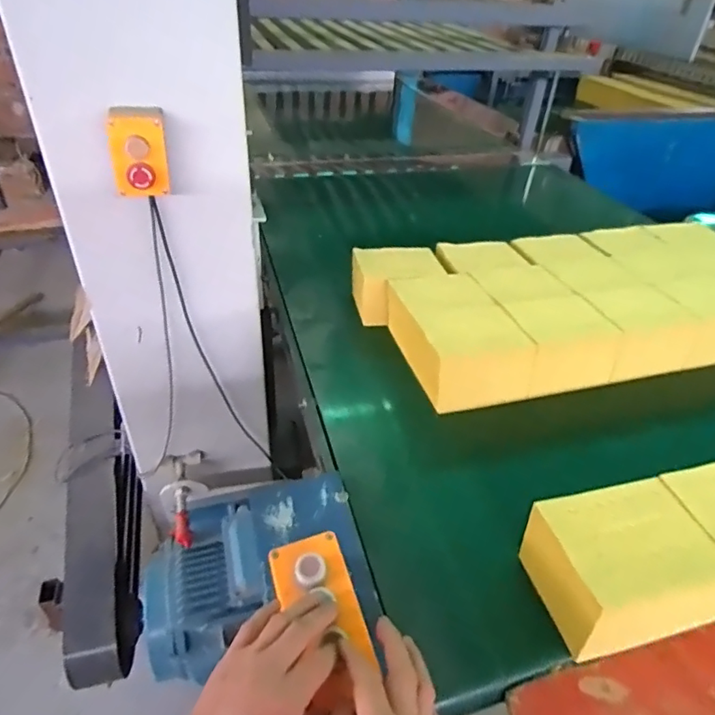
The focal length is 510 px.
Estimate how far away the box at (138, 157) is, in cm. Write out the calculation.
Opposite edges: (132, 107), (142, 197)
Real size ≈ 13.1 cm
Apparent size = √((142 − 132)² + (197 − 107)²) = 91 px
Depth = focal length × real size ÷ apparent size = 510 × 13.1 ÷ 91 = 73.4 cm
